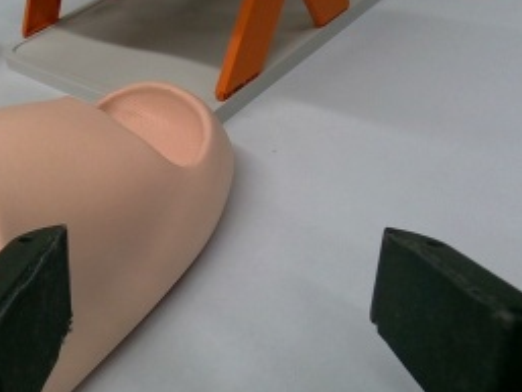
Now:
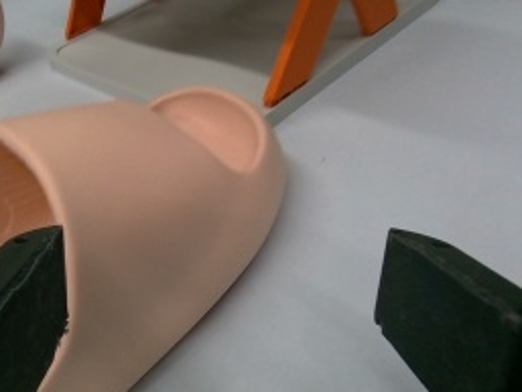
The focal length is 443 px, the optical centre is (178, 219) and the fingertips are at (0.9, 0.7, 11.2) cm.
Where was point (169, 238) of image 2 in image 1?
[108, 235]
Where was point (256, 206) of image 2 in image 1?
[201, 200]
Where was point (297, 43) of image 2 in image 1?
[246, 35]
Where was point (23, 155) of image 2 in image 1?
out of view
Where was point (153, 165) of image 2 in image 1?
[91, 163]
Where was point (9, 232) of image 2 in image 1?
out of view
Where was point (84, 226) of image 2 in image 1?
[15, 226]
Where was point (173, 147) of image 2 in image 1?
[115, 144]
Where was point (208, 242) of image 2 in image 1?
[150, 238]
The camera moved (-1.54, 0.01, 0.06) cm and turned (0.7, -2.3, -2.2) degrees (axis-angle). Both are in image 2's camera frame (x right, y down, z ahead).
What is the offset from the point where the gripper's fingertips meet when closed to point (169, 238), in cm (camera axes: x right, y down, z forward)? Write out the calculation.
Match in image 1: (108, 235)
Lens distortion: small
With the camera's turn undone = (108, 235) rotated by (-0.7, 2.3, 2.2) degrees = (125, 238)
Disparity in x = 125 − 169 = -44 px
Pixels from centre = 125 − 178 = -53 px
Depth = (focal length × move right − pixels from centre × move ahead) / disparity = (443 × (-1.54) − (-53) × 0.06) / (-44) = (-682.22 − (-3.18)) / (-44) = -679.04 / (-44) = 15.4 cm
Right of the camera = (x − centre x) × depth / focal length = (169 − 178) × 15.4 / 443 = -0.3 cm
Down from the camera = (y − centre y) × depth / focal length = (238 − 219) × 15.4 / 443 = 0.7 cm
Offset = (right, down, depth) − fingertips = (-0.3, 0.7, 15.4) − (0.9, 0.7, 11.2) = (-1.2, 0.0, 4.2) cm
Between the fingers? no
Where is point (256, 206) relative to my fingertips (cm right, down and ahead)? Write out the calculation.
Match in image 1: (201, 200)
Lens distortion: small
With the camera's turn undone = (201, 200) rotated by (-0.7, 2.3, 2.2) degrees = (219, 207)
Disparity in x = 219 − 256 = -37 px
Pixels from centre = 219 − 178 = 41 px
Depth = (focal length × move right − pixels from centre × move ahead) / disparity = (443 × (-1.54) − 41 × 0.06) / (-37) = (-682.22 − 2.46) / (-37) = -684.68 / (-37) = 18.5 cm
Right of the camera = (x − centre x) × depth / focal length = (256 − 178) × 18.5 / 443 = 3.3 cm
Down from the camera = (y − centre y) × depth / focal length = (206 − 219) × 18.5 / 443 = -0.5 cm
Offset = (right, down, depth) − fingertips = (3.3, -0.5, 18.5) − (0.9, 0.7, 11.2) = (2.4, -1.2, 7.3) cm
Between the fingers? no
